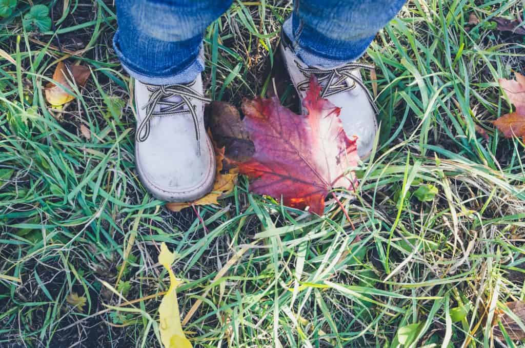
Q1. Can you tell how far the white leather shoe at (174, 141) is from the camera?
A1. around 53.5 centimeters

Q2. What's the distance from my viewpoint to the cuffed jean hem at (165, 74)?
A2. around 47.6 centimeters

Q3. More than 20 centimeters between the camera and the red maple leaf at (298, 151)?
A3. yes

